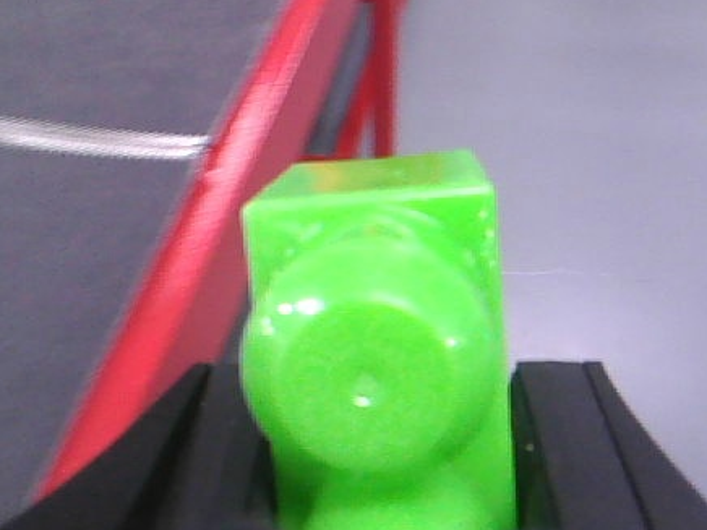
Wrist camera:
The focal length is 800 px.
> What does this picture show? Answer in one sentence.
A shiny green block with a rounded knob on its front is between dark gripper fingers, with a red bar and grey surfaces behind it.
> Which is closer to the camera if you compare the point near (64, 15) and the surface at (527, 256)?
The point near (64, 15)
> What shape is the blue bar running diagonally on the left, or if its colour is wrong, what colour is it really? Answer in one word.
Red
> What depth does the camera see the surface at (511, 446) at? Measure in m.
0.11m
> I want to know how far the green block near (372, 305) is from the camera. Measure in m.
0.09m
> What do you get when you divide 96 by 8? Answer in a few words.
96 divided by 8 is 12.
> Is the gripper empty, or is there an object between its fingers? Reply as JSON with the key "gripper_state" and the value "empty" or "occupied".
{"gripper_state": "occupied"}
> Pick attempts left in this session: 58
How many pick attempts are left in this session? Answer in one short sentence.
There are 58 pick attempts left.
